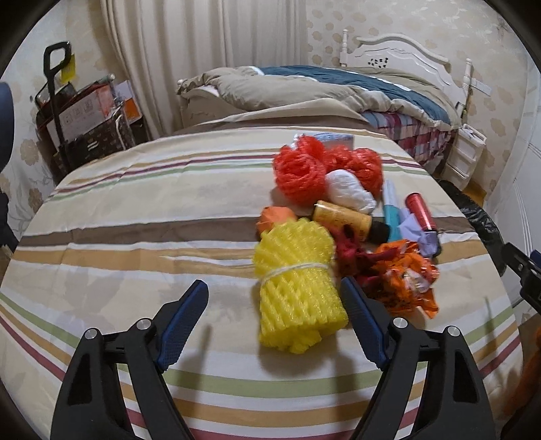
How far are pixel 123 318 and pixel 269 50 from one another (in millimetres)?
2452

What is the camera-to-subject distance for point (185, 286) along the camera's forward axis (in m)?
0.145

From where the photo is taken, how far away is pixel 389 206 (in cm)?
18.7

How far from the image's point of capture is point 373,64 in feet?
5.178

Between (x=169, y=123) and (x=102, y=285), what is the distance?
192.2 centimetres

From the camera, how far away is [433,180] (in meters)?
0.243

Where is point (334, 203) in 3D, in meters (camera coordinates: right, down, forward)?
(0.058, -0.022, 0.183)

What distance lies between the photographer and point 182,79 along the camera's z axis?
4.461 feet

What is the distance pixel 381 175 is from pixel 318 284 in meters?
0.155

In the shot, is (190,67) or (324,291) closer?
(324,291)

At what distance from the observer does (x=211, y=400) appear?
0.089 meters

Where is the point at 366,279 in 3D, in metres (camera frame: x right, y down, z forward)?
(0.060, 0.033, 0.120)

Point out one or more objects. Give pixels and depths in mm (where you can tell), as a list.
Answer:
- yellow foam net roll (298,287)
- striped table (135,217): 200 mm

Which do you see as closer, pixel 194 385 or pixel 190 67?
pixel 194 385

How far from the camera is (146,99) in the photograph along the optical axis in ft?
4.246

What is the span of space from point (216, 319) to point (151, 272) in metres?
0.074

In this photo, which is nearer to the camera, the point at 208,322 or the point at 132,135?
the point at 208,322

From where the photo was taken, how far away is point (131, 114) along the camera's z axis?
45.51 inches
